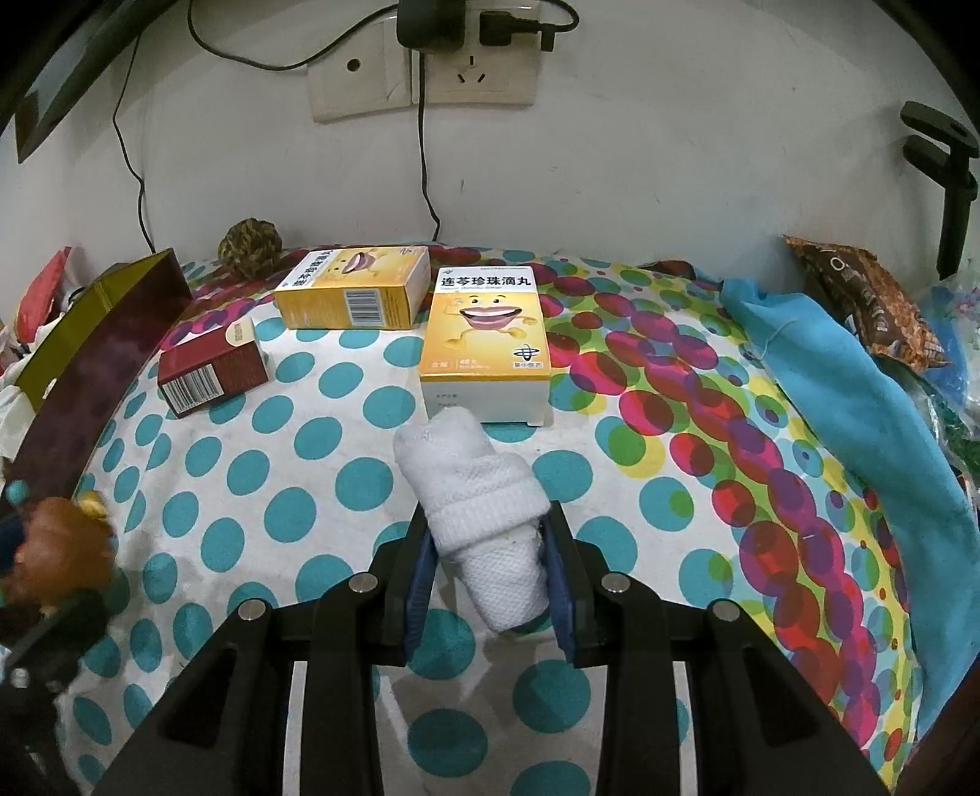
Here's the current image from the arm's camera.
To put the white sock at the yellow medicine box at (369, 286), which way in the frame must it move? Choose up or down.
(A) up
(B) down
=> A
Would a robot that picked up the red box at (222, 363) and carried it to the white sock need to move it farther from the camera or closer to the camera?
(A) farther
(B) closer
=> B
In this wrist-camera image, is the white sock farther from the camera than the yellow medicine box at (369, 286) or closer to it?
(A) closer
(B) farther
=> A
